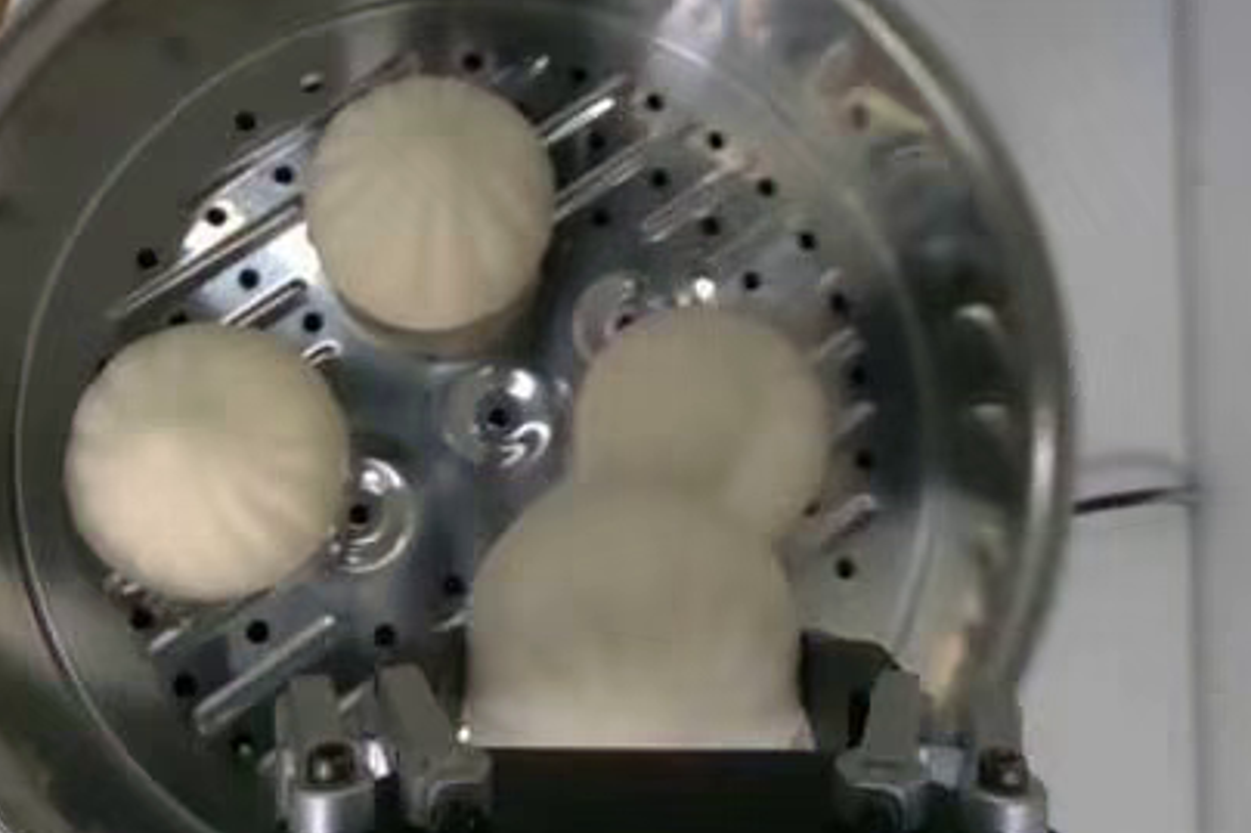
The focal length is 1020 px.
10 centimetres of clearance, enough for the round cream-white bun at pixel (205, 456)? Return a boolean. true
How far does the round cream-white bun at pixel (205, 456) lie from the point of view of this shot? I'd estimate 25.8 centimetres.
